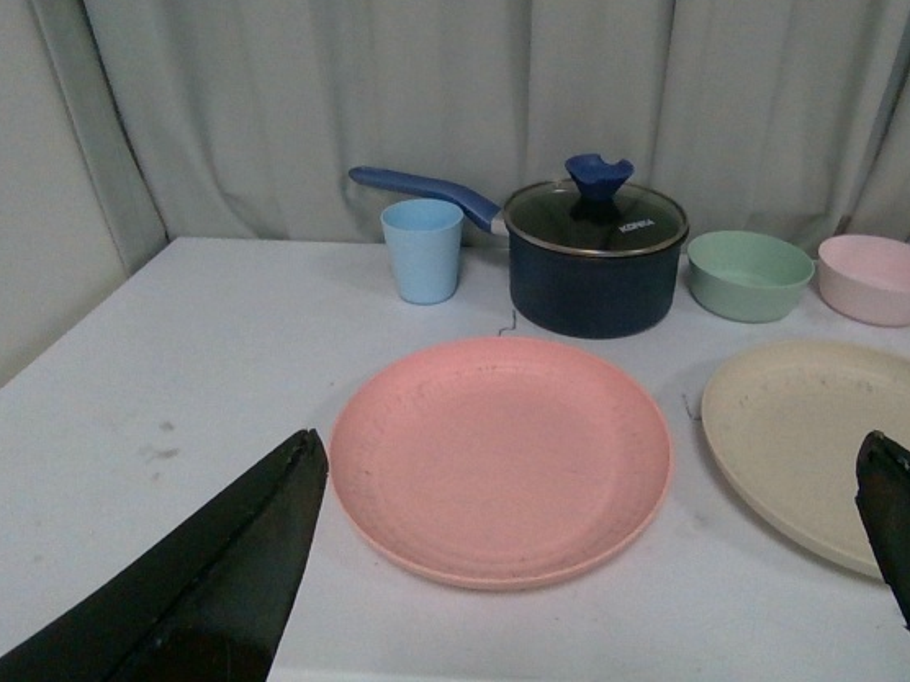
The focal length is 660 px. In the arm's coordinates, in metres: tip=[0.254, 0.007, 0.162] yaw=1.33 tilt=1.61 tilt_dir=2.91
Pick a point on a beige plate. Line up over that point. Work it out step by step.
Beige plate: at (801, 437)
Spot straight below the gripper: below the picture
Error right in the picture ≈ 0.205 m
Error up in the picture ≈ 0.292 m
Picture right, in the arm's axes = (cos(yaw), sin(yaw)) = (cos(1.33), sin(1.33)) = (0.238, 0.971)
Picture up, in the arm's axes = (-sin(yaw), cos(yaw)) = (-0.971, 0.238)
Move = error right × picture right + error up × picture up = 0.205 × (0.238, 0.971) + 0.292 × (-0.971, 0.238) = (-0.235, 0.269) m
Target = tip + move = (0.254, 0.007) + (-0.235, 0.269) = (0.019, 0.276) m
Distance to move = √((-0.235)² + 0.269²) = 0.357 m
Lined up before the move (within 0.02 m)? 0.357 ≥ 0.02, so no
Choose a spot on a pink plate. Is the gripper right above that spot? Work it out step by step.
Pink plate: at (500, 458)
Spot straight below the gripper: below the picture
Error right in the picture ≈ -0.013 m
Error up in the picture ≈ 0.271 m
Picture right, in the arm's axes = (cos(yaw), sin(yaw)) = (cos(1.33), sin(1.33)) = (0.238, 0.971)
Picture up, in the arm's axes = (-sin(yaw), cos(yaw)) = (-0.971, 0.238)
Move = error right × picture right + error up × picture up = -0.013 × (0.238, 0.971) + 0.271 × (-0.971, 0.238) = (-0.266, 0.052) m
Target = tip + move = (0.254, 0.007) + (-0.266, 0.052) = (-0.012, 0.059) m
Distance to move = √((-0.266)² + 0.052²) = 0.271 m
Lined up (within 0.02 m)? 0.271 ≥ 0.02, so no
